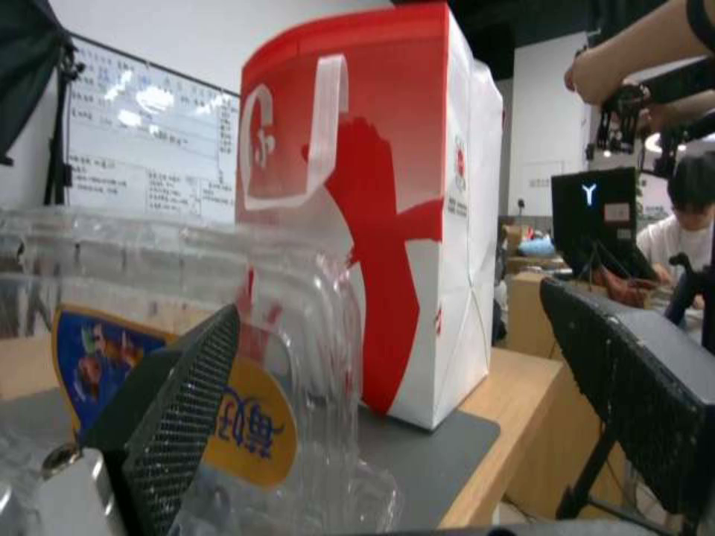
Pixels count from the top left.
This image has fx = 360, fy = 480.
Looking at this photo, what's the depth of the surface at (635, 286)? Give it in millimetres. 1350 millimetres.
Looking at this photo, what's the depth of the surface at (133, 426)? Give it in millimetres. 69 millimetres.
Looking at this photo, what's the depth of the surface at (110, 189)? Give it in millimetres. 2168 millimetres.
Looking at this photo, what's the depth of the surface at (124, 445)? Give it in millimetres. 66 millimetres.
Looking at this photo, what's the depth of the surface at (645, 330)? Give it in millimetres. 83 millimetres.
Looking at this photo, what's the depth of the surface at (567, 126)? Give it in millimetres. 4512 millimetres.
